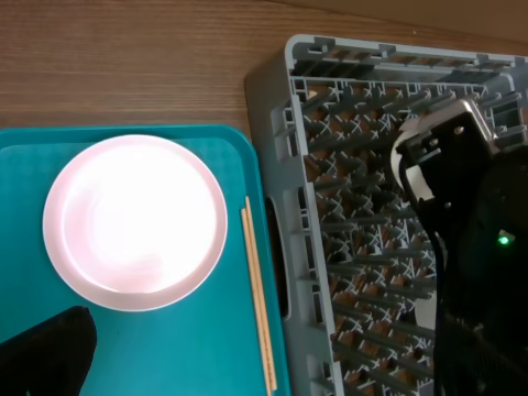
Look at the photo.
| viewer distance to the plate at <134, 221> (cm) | 39.1 |
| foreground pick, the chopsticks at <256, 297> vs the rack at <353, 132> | chopsticks |
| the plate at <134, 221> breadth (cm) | 18.8 |
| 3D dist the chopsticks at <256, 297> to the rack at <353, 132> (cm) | 26.6 |
